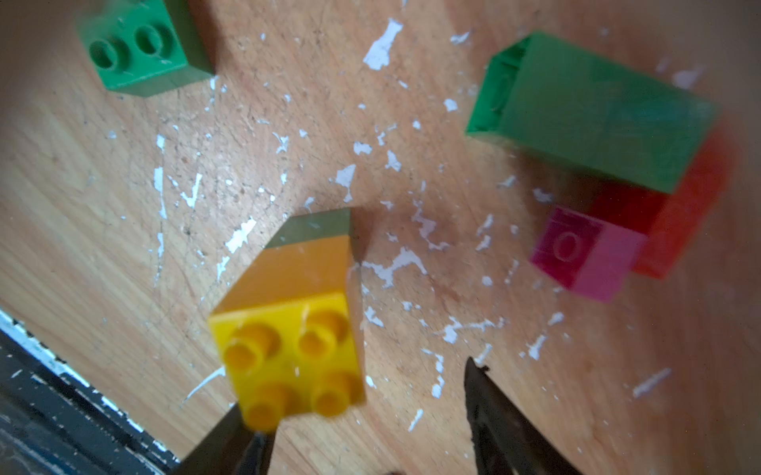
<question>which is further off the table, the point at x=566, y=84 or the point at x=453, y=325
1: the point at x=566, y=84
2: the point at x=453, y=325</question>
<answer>1: the point at x=566, y=84</answer>
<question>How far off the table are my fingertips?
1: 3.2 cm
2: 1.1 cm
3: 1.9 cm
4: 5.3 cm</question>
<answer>4: 5.3 cm</answer>
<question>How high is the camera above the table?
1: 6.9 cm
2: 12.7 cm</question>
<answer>2: 12.7 cm</answer>
